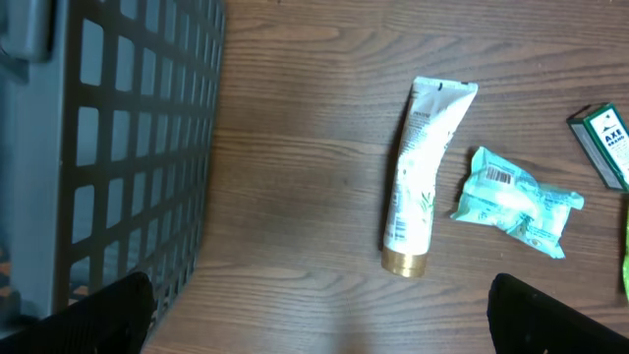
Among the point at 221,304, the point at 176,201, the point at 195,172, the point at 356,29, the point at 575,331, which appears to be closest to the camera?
the point at 575,331

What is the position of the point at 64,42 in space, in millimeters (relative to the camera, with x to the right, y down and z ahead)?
(-95, -51, 120)

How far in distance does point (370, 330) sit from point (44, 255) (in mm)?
361

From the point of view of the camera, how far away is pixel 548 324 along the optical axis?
2.66 inches

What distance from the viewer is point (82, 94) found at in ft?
0.44

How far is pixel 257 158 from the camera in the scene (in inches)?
14.76

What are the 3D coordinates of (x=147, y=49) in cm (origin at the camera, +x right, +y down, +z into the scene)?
(-9.8, -7.5, 18.5)

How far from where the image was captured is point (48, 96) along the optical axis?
0.12 m

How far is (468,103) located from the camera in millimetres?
299

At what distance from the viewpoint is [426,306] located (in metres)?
0.39

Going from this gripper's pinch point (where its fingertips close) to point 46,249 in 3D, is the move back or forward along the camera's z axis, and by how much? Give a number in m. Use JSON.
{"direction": "forward", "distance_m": 0.033}

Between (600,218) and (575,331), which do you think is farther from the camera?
(600,218)

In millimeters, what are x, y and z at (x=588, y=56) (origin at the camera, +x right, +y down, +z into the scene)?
(293, -130, 340)

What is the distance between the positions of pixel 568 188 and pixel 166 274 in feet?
1.41

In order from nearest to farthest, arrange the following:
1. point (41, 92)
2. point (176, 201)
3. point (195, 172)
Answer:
point (41, 92) < point (176, 201) < point (195, 172)

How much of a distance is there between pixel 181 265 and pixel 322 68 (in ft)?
0.83

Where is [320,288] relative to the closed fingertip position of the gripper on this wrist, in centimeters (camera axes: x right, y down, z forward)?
(0.7, 10.3, 29.8)

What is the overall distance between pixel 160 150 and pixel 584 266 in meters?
0.47

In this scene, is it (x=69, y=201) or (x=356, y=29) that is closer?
(x=69, y=201)

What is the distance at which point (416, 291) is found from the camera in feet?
1.27

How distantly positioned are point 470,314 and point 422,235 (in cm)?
14.5

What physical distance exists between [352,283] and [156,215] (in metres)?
0.25

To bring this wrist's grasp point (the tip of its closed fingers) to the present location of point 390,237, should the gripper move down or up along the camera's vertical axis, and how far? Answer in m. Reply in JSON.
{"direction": "down", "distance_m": 0.029}

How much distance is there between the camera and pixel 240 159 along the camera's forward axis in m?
0.38

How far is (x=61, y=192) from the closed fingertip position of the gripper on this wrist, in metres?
0.11

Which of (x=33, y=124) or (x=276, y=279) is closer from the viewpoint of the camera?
(x=33, y=124)

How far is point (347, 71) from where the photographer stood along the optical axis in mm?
355
